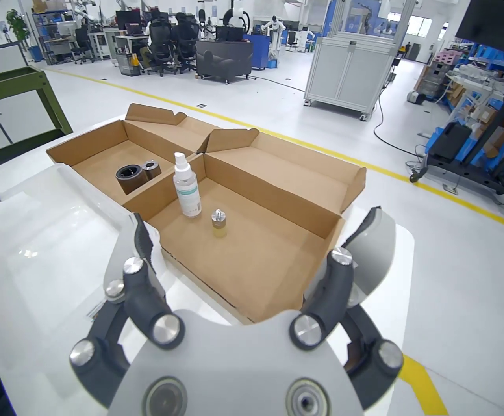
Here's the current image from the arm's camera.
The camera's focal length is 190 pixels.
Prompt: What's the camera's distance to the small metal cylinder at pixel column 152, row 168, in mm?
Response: About 414 millimeters.

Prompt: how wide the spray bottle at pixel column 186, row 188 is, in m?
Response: About 0.039 meters.

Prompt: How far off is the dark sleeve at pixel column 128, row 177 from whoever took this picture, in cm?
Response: About 36.5 centimeters.

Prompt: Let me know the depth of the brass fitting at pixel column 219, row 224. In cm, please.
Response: About 34.3 centimeters.

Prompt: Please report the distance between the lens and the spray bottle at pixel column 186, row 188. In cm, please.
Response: About 33.5 centimeters.

